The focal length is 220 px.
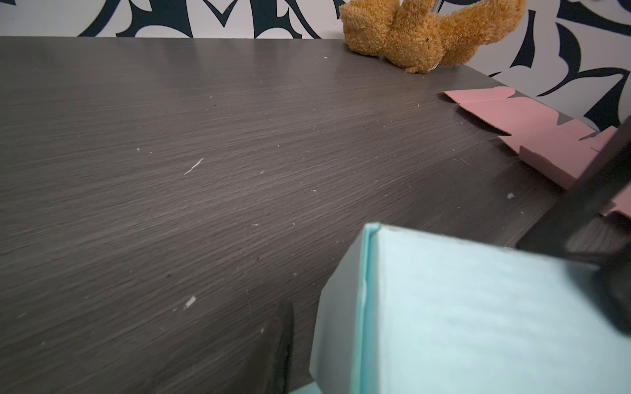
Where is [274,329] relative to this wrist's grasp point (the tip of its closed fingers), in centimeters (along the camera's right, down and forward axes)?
(-1.6, -0.6, -2.0)

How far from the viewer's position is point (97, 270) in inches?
5.40

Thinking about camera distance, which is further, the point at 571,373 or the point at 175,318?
the point at 175,318

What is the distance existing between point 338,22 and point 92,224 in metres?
0.63

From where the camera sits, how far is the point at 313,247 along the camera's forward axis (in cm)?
17.1

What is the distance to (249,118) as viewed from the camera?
0.27m

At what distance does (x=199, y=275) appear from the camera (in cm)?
14.5

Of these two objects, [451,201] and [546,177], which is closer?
[451,201]

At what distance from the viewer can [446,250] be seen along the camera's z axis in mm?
64

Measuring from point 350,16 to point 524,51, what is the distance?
446mm

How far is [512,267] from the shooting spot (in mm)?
65

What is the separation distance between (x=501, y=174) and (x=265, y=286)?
29.8 cm

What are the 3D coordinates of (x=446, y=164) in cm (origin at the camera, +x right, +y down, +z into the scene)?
(15.1, -2.7, 27.1)

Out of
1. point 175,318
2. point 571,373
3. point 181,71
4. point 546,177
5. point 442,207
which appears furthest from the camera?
point 181,71

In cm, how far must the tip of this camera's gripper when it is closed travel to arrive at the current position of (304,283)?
6.0

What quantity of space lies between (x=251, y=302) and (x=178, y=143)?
170 millimetres

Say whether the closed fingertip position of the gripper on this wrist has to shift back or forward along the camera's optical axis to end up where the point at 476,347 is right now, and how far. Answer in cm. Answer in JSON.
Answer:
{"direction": "back", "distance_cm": 4.3}

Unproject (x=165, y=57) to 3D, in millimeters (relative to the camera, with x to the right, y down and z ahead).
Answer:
(-244, -187, 338)

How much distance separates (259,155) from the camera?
229 millimetres

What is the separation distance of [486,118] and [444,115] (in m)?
0.07

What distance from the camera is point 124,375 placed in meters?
0.11

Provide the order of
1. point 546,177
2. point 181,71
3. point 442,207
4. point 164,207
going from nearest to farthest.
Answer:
1. point 164,207
2. point 442,207
3. point 546,177
4. point 181,71

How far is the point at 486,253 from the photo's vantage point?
0.07 meters

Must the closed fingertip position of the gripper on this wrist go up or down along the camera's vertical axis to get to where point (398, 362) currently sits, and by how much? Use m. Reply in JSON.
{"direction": "up", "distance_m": 0.016}

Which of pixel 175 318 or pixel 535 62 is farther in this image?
pixel 535 62

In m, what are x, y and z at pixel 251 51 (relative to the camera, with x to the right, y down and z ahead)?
(-0.135, -0.239, 0.413)
